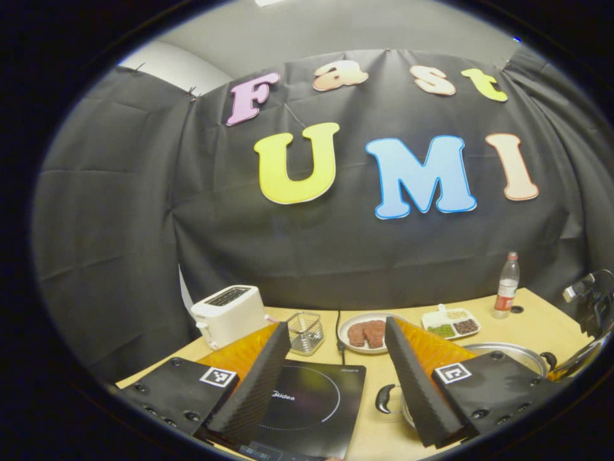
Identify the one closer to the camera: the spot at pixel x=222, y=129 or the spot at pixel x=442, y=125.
The spot at pixel x=442, y=125 is nearer the lens.
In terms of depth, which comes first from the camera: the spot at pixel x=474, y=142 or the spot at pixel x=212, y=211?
The closer one is the spot at pixel x=474, y=142.
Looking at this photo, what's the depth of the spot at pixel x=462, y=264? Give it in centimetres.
Looks like 56.4 centimeters.
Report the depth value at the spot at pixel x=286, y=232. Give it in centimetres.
Roughly 77.7 centimeters from the viewpoint.
